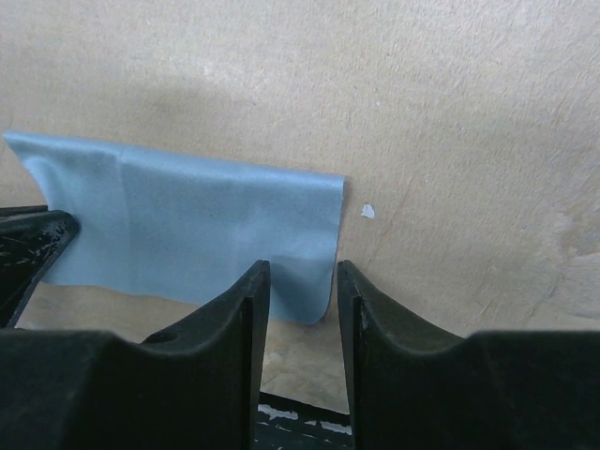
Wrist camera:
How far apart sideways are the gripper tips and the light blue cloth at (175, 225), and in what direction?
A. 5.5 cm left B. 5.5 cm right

A

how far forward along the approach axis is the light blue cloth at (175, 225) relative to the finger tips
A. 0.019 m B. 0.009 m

A

